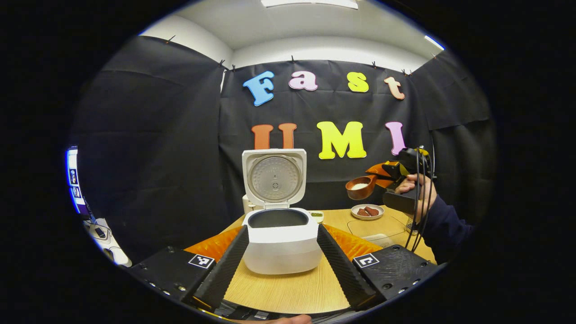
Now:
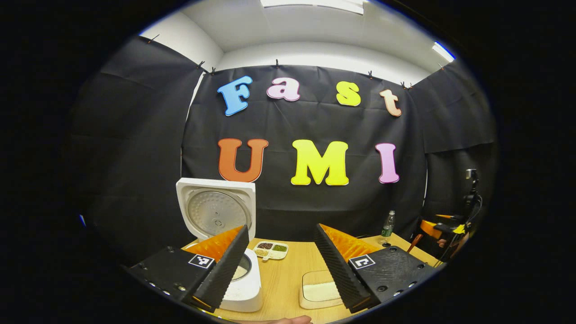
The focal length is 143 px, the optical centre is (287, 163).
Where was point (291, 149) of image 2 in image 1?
[316, 129]
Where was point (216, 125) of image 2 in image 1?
[247, 115]
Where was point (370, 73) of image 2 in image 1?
[373, 63]
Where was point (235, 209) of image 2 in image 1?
[290, 170]
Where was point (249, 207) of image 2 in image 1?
[301, 168]
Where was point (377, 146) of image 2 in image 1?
[387, 125]
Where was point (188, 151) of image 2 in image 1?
[224, 139]
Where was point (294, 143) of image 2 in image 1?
[318, 124]
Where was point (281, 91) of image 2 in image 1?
[301, 82]
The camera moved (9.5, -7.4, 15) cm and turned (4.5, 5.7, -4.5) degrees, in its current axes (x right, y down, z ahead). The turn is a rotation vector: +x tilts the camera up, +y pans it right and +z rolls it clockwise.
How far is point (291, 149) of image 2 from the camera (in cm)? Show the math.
In image 1: (316, 129)
Lens distortion: too large to triangulate
Depth by eye ≈ 78.1 cm
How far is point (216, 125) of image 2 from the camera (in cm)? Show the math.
In image 1: (247, 115)
Lens distortion: too large to triangulate
Depth by eye ≈ 79.3 cm
